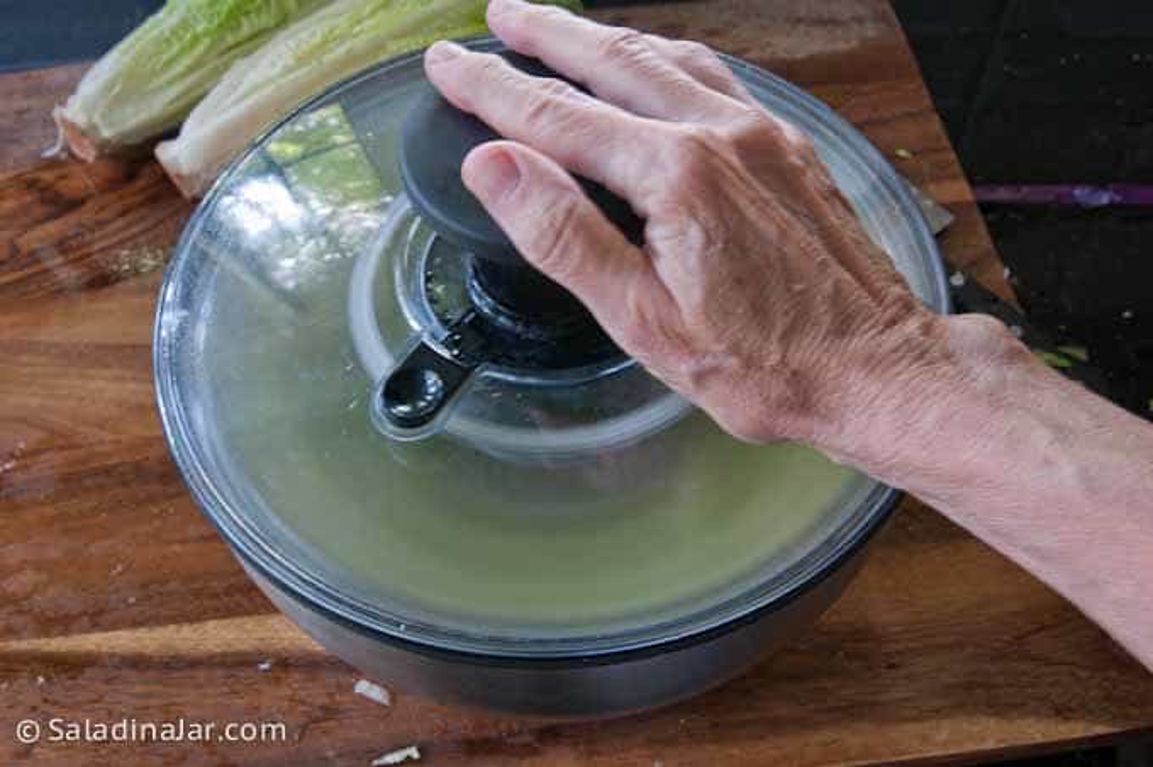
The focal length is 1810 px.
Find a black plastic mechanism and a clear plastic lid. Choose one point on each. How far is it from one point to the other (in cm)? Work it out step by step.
Black plastic mechanism: at (494, 272), depth ≈ 57.9 cm
Clear plastic lid: at (502, 455), depth ≈ 58.5 cm
Difference in the image plane ≈ 5.9 cm
Depth difference = 58.5 - 57.9 = 0.6 cm
Total distance = √(difference in the image plane² + depth difference²) = √(5.9² + 0.6²) = 5.9 cm
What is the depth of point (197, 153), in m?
0.81
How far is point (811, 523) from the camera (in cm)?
57.1
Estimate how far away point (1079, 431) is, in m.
0.55
